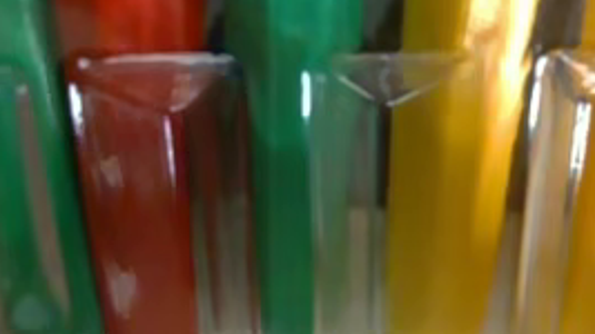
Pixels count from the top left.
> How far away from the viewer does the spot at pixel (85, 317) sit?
6.3 cm.
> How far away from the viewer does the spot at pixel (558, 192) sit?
6.0 cm.
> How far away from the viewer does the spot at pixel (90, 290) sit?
6.2 cm.
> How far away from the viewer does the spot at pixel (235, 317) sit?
6.2 cm.
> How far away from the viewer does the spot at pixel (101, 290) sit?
6.2 cm.
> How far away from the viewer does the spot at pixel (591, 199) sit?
6.0 cm.
